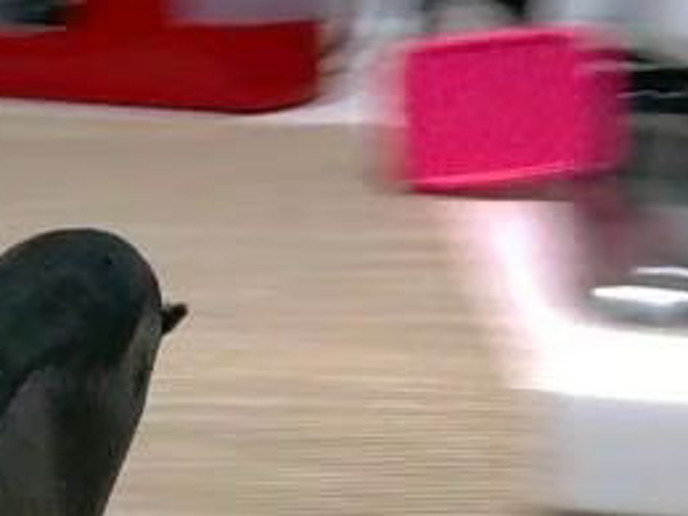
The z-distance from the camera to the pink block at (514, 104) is forty-two centimetres.
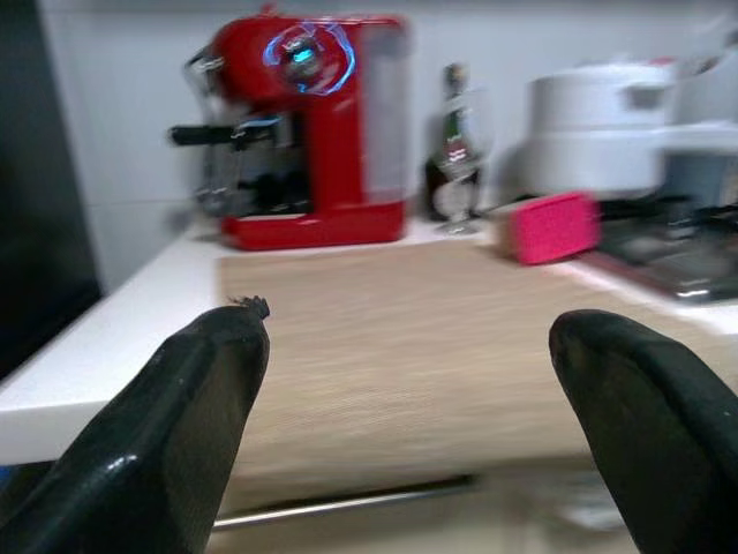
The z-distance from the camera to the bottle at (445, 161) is sixty-five centimetres.
